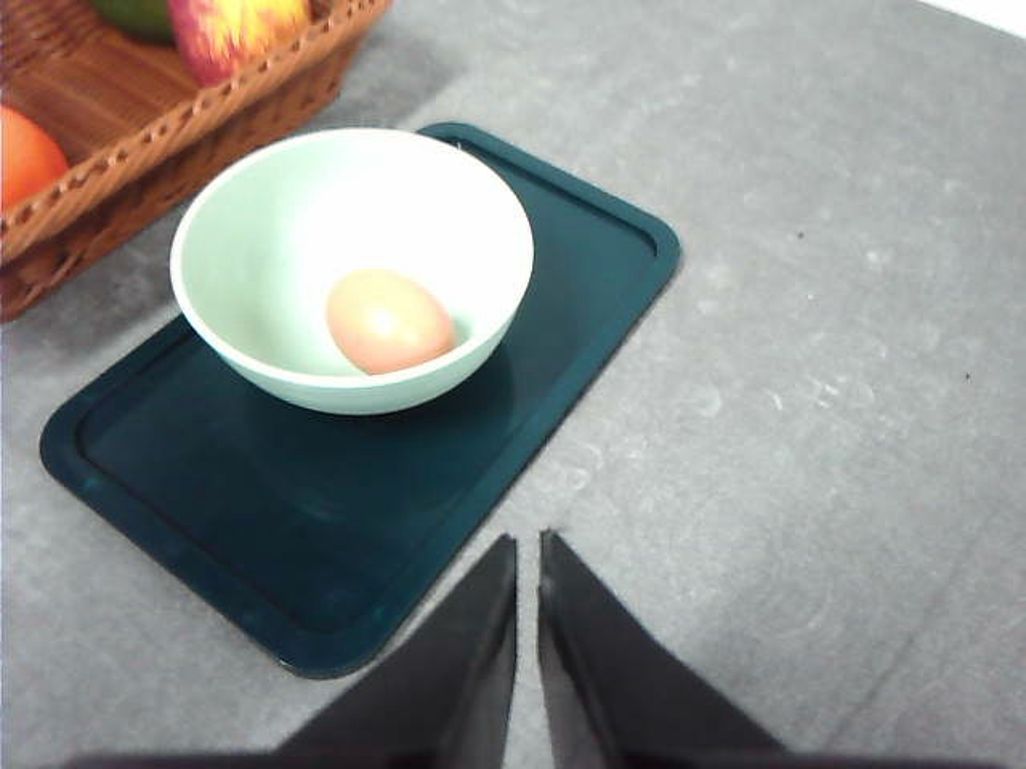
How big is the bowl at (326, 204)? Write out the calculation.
Physical size ≈ 13.0 cm
Edges: (203, 190), (500, 339)
Apparent size = √((500 - 203)² + (339 - 190)²) = 332 px
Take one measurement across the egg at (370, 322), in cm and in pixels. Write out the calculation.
Physical size ≈ 4.3 cm
Edges: (333, 335), (436, 300)
Apparent size = √((436 - 333)² + (335 - 300)²) = 109 px
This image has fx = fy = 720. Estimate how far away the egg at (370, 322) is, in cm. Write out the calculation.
Distance = focal length × physical size / apparent size = 720 × 4.3 / 109 = 28.4 cm
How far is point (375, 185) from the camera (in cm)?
31.6
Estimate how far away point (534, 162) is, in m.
0.39
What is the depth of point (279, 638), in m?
0.24
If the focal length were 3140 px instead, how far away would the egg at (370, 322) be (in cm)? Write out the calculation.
Distance = focal length × physical size / apparent size = 3140 × 4.3 / 109 = 123.9 cm
